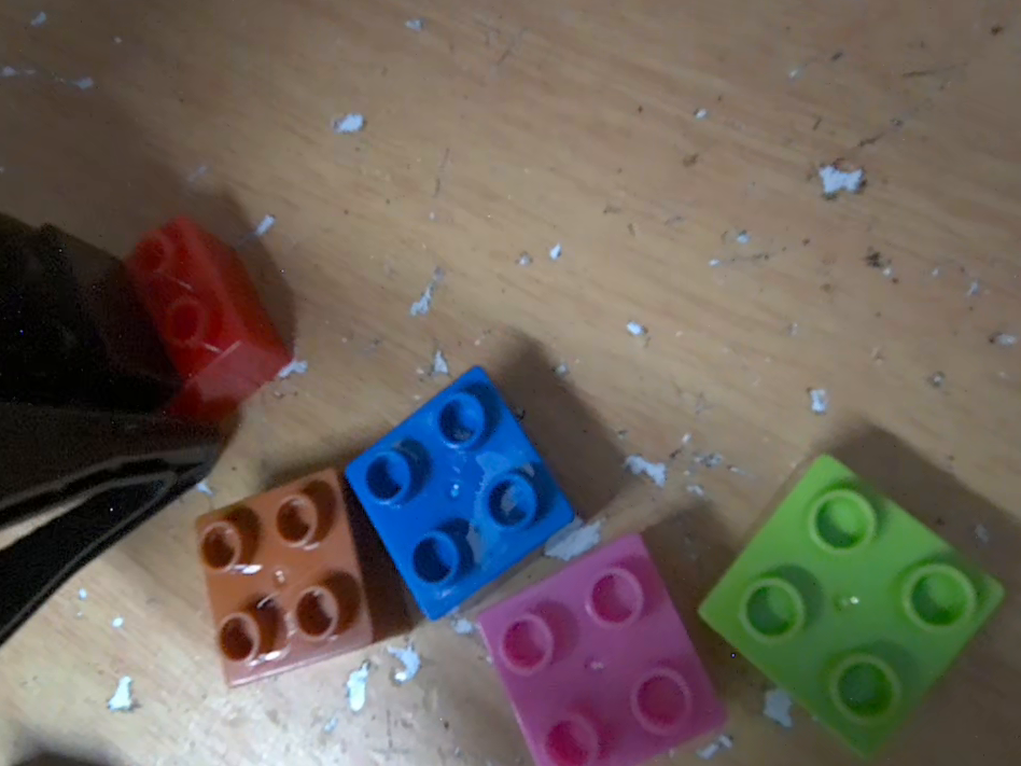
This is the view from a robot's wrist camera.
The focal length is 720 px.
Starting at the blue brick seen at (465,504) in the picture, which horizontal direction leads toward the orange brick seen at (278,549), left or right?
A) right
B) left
B
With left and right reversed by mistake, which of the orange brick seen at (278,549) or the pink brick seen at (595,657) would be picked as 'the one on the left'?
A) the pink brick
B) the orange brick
A
